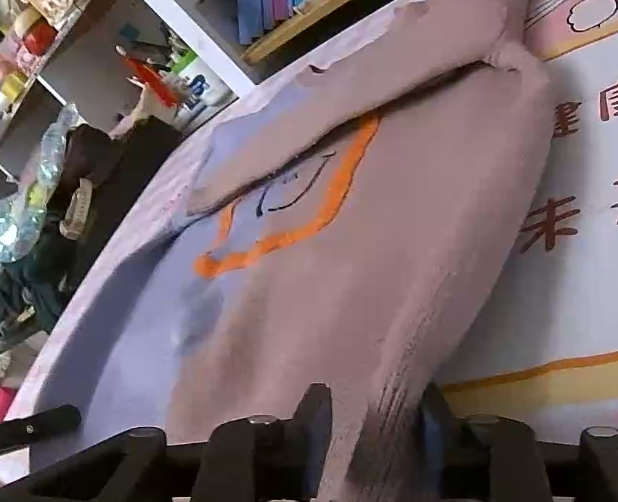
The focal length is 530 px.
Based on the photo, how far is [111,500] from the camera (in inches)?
2.60

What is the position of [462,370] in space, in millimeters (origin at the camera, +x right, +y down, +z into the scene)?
(49, 38, 166)

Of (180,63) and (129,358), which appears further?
(180,63)

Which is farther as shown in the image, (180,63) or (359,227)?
(180,63)

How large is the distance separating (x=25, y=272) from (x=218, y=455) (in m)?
0.807

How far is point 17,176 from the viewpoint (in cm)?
125.9

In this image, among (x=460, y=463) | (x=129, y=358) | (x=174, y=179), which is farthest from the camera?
(x=174, y=179)

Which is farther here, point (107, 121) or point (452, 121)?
point (107, 121)

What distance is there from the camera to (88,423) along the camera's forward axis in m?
0.316

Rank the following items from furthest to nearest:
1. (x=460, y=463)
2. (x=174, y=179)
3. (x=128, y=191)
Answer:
(x=128, y=191) > (x=174, y=179) > (x=460, y=463)

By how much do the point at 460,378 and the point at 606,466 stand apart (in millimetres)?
98

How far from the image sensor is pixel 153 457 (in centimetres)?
8.0

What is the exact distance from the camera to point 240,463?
7.8 cm

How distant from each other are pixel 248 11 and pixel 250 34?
0.037 meters

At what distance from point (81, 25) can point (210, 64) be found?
400 millimetres

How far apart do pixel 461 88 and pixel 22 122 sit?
1.346 meters

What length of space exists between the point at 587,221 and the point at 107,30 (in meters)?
1.189

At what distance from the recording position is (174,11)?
697mm

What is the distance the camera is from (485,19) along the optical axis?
0.270 meters

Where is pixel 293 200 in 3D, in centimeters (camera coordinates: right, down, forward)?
(-0.9, -2.8, 29.8)

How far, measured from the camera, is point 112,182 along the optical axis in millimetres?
819

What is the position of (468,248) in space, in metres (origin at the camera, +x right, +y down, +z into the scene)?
(0.048, -0.001, 0.158)

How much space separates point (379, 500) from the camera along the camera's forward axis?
12.4cm
